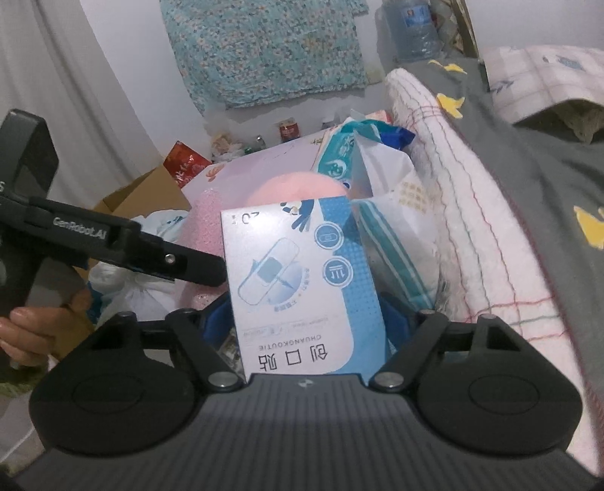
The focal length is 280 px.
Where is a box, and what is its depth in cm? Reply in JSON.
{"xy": [307, 312], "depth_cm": 12.1}
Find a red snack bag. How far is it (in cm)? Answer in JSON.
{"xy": [183, 162], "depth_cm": 156.3}
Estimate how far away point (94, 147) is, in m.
1.426
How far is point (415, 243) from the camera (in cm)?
13.6
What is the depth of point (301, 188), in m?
0.198
